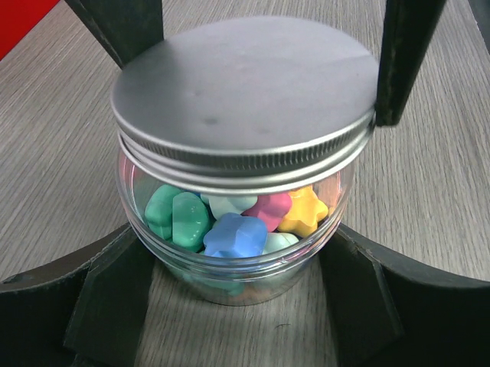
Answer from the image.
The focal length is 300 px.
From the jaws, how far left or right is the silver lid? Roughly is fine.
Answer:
2 millimeters to the right
